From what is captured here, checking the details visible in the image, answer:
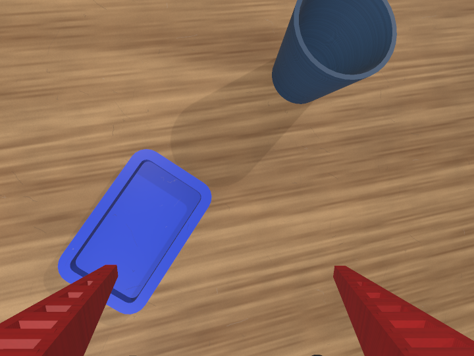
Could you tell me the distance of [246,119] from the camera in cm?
24.8

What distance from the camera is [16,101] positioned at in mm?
219

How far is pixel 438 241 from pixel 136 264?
254 millimetres

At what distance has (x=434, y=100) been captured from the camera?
0.921 ft

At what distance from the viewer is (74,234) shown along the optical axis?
0.721ft

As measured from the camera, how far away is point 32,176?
0.714 ft

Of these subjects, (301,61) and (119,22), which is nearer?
(301,61)

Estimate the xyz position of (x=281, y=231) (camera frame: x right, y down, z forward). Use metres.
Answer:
(0.035, 0.043, 0.246)

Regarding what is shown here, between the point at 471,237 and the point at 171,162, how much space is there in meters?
0.273

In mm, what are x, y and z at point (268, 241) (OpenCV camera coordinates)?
(25, 50, 244)

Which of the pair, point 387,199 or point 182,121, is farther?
point 387,199

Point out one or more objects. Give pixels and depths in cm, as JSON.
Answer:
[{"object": "tray", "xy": [137, 228], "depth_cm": 22.5}, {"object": "cup", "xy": [334, 45], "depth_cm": 23.5}]

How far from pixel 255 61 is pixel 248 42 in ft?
0.056

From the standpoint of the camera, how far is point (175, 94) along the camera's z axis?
24.0 cm

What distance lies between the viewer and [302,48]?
176 millimetres

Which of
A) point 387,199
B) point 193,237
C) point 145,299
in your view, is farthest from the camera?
point 387,199

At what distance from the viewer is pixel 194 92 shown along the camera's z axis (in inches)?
9.54

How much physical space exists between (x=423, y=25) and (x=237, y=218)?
24.8 cm
